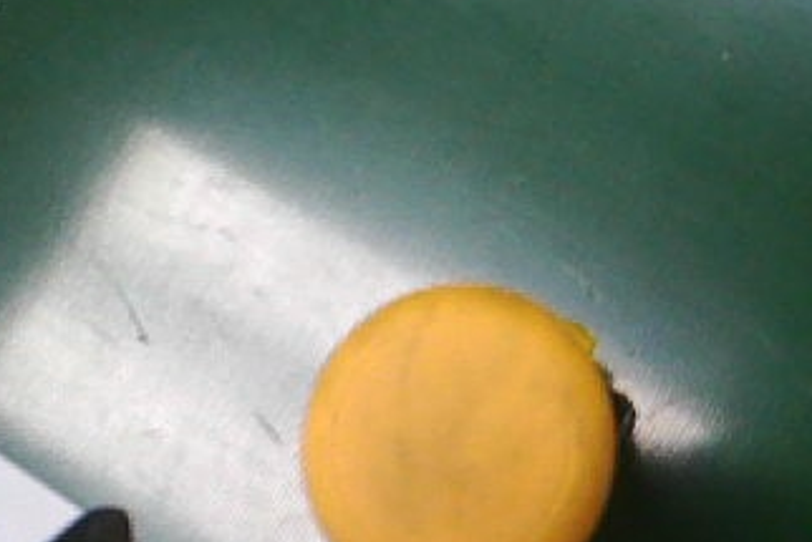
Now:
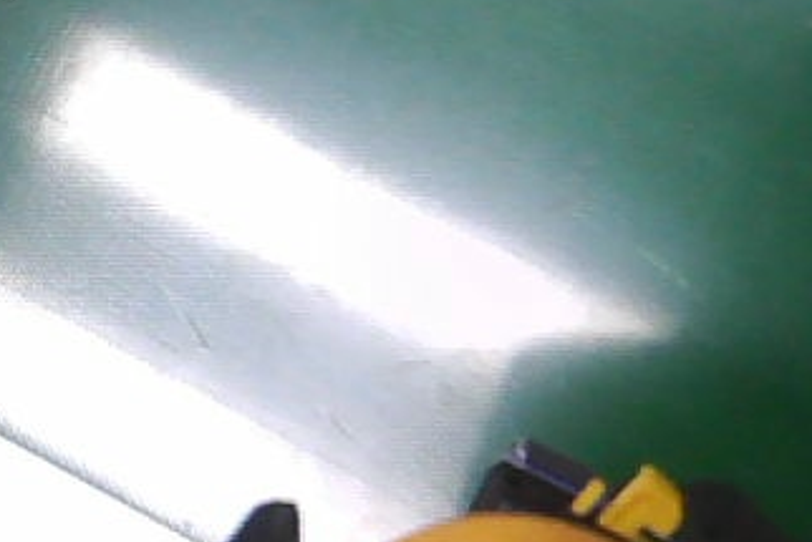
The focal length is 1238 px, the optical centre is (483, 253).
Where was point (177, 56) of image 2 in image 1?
[358, 189]
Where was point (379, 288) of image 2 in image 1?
hidden
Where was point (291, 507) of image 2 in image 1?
on the gripper
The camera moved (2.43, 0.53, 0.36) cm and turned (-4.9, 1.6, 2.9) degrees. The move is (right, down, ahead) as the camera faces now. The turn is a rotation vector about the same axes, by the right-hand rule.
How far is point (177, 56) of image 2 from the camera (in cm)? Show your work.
Same point in image 1: (358, 189)
Lens distortion: small
Without the rotation = (358, 189) rotated by (4.9, -1.6, -2.9) degrees = (316, 89)
Disparity in x = 316 - 177 = 139 px
Pixels from centre = 316 - 483 = -167 px
Depth = (focal length × move right - pixels from centre × move ahead) / disparity = (1238 × 2.43 - (-167) × 0.36) / 139 = (3008.34 - (-60.12)) / 139 = 3068.46 / 139 = 22.1 cm
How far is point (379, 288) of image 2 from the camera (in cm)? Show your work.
Same point in image 1: hidden, so can't triangulate
Depth ≈ 21.6 cm
